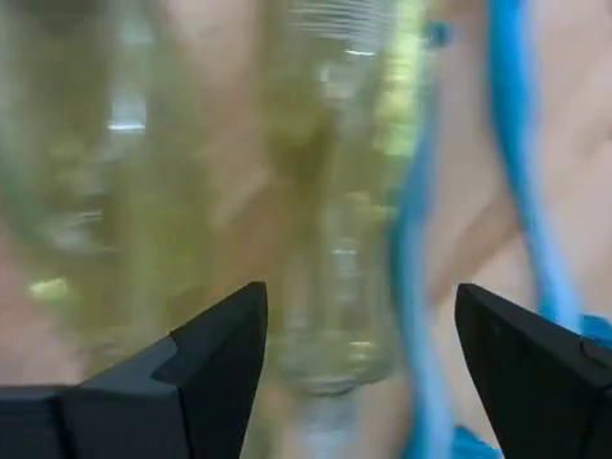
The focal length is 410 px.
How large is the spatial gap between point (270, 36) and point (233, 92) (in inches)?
1.31

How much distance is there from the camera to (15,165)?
171mm

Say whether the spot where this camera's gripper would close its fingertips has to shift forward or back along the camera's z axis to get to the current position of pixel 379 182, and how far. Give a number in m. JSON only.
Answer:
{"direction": "forward", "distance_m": 0.062}

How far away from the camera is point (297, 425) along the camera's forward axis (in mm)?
208

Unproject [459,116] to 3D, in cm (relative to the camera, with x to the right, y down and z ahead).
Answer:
(8.7, -6.4, 22.8)

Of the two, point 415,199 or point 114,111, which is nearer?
point 114,111

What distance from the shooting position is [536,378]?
7.1 centimetres

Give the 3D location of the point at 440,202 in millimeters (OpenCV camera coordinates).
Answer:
(75, -15, 226)

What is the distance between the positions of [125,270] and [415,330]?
0.485 feet

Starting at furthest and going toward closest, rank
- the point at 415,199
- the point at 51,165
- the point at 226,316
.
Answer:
the point at 415,199 > the point at 51,165 > the point at 226,316

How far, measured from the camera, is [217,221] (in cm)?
19.4

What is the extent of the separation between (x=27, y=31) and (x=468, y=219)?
226 mm

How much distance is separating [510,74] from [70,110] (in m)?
0.210

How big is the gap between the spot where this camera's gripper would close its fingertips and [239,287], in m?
0.101

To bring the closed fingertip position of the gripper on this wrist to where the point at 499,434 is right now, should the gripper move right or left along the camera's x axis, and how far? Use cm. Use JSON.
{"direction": "right", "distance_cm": 2.4}

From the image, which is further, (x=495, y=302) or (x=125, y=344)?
(x=125, y=344)

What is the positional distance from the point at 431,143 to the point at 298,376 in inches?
5.57

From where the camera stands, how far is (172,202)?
18.8cm

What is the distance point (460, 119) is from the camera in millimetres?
228

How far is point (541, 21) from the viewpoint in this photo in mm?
244

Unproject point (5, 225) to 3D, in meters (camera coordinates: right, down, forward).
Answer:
(-0.119, -0.002, 0.171)

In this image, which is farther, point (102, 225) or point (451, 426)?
point (451, 426)

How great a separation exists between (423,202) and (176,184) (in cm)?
12.7

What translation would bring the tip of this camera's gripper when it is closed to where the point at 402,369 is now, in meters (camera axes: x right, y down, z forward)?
(0.036, 0.057, 0.114)

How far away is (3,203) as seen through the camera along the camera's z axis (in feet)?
0.559

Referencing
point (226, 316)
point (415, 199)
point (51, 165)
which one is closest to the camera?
point (226, 316)

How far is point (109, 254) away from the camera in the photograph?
0.182 m
